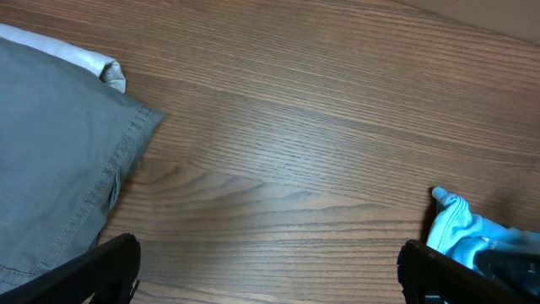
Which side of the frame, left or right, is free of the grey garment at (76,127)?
Right
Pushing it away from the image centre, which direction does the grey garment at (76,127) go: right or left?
Left
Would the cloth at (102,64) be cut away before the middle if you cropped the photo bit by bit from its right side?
No
